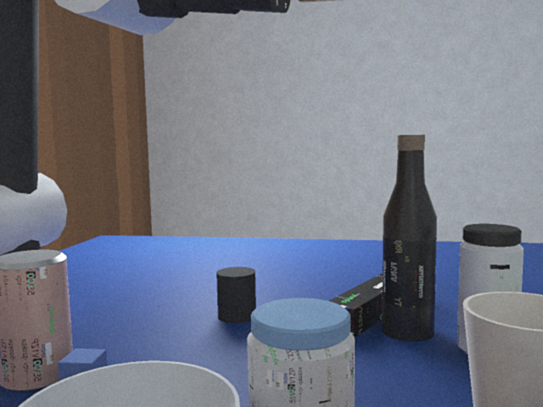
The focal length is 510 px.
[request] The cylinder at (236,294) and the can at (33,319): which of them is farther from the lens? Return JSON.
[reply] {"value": "cylinder"}
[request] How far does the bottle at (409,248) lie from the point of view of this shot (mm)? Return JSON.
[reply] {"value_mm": 556}
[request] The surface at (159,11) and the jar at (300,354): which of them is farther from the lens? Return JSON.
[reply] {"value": "surface at (159,11)"}
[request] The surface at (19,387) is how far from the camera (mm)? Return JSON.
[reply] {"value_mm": 462}
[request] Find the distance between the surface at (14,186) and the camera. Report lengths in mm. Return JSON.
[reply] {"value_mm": 606}
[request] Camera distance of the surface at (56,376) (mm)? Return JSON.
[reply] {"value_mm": 475}
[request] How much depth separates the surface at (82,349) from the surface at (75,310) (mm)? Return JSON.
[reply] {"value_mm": 211}
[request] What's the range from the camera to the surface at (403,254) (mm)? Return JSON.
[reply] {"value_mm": 560}
